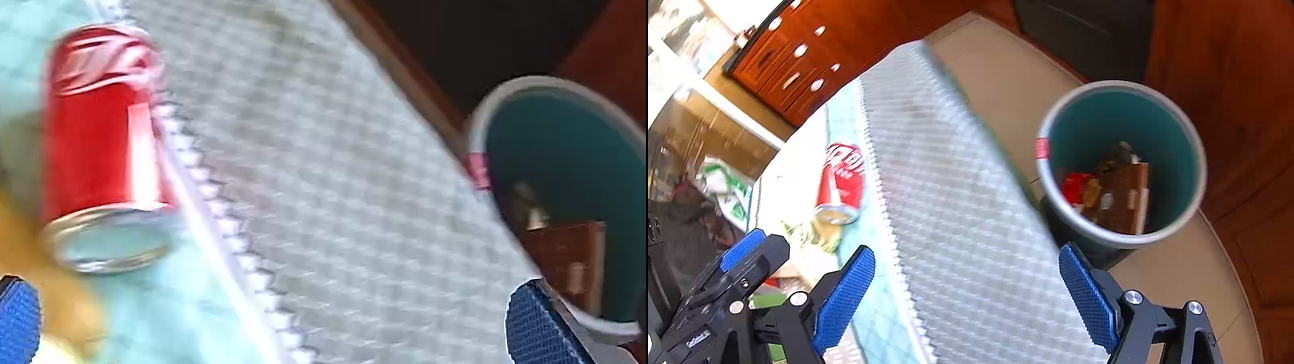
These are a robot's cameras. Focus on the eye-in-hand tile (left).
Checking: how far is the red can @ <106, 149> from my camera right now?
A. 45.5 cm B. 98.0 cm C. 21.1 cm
C. 21.1 cm
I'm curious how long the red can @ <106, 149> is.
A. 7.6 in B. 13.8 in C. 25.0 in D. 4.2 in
D. 4.2 in
